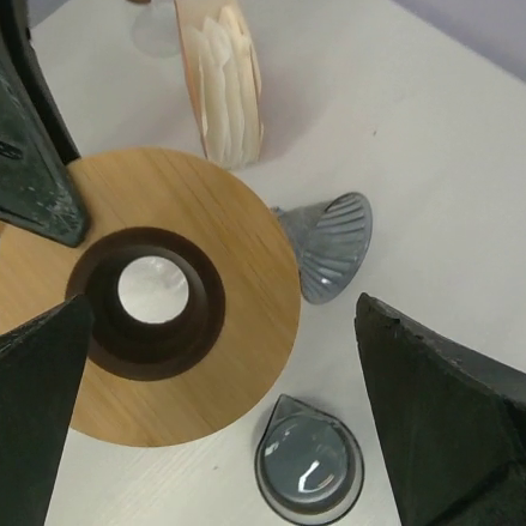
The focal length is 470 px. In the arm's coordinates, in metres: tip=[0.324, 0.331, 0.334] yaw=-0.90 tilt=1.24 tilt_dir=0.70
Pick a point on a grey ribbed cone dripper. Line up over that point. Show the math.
Grey ribbed cone dripper: pixel (327, 233)
Spot straight below the gripper: (231, 325)
Error right in the picture ≈ 0.070 m
Error up in the picture ≈ 0.125 m
Picture right, in the arm's axes = (cos(yaw), sin(yaw)) = (cos(-0.90), sin(-0.90)) = (0.622, -0.783)
Picture up, in the arm's axes = (-sin(yaw), cos(yaw)) = (0.783, 0.622)
Move = error right × picture right + error up × picture up = 0.070 × (0.622, -0.783) + 0.125 × (0.783, 0.622) = (0.141, 0.023) m
Goal = tip + move = (0.324, 0.331) + (0.141, 0.023) = (0.465, 0.354) m
Length of the move = √(0.141² + 0.023²) = 0.143 m
Lined up before the move (within 0.02 m)? 0.143 ≥ 0.02, so no
